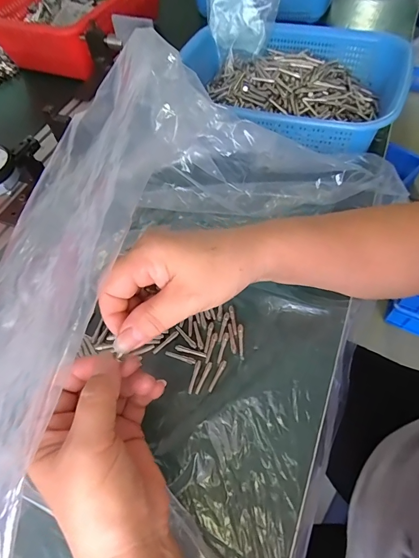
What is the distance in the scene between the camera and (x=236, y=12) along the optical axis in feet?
1.513

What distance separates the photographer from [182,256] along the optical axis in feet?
0.743

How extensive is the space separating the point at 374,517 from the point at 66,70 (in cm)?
75.5

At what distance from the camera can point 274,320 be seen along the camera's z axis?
32.0cm

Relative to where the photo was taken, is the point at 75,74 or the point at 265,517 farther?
the point at 75,74

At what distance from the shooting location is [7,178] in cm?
33.8

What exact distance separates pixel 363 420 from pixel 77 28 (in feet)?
2.500

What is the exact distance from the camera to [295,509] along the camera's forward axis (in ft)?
0.815

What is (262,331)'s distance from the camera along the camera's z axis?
1.040ft

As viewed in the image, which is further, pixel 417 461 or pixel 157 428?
pixel 417 461

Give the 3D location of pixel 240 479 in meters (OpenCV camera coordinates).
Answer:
(0.023, 0.151, 0.262)

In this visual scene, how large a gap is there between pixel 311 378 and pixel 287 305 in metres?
0.069

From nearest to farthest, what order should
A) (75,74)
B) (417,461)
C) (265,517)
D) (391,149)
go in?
(265,517), (417,461), (75,74), (391,149)

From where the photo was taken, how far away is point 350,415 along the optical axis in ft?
1.969

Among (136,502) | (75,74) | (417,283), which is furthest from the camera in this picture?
(75,74)

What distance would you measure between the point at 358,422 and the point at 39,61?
817 millimetres

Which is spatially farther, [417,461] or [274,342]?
[417,461]

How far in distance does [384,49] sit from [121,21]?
0.343 meters

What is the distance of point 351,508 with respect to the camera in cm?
40.1

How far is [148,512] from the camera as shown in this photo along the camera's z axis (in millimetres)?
200

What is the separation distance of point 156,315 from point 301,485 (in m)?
0.165

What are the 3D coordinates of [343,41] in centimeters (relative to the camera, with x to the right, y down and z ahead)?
(17.5, -31.1, 45.2)

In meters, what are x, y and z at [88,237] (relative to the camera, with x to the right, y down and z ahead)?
(-0.070, -0.024, 0.200)
